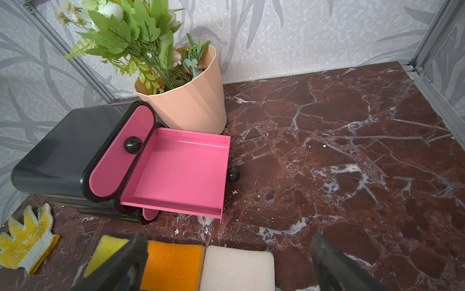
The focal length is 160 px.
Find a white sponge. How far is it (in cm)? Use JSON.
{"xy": [236, 270], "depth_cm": 25.2}
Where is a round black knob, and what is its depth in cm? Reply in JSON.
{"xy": [133, 143], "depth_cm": 28.5}
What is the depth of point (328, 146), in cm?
36.1
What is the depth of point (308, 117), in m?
0.421
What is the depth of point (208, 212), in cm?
30.4
